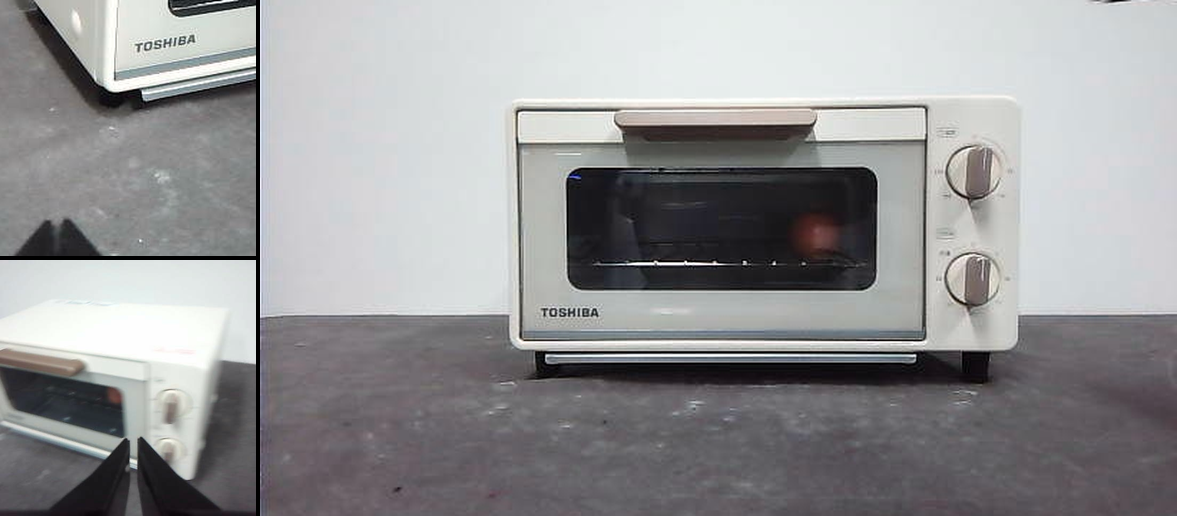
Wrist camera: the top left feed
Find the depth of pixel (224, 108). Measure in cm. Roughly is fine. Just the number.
40
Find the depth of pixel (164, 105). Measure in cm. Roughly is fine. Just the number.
40
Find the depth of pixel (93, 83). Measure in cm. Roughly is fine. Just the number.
42
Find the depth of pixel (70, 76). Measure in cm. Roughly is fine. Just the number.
43
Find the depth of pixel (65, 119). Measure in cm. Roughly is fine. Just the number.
38
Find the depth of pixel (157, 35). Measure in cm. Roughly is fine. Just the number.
35
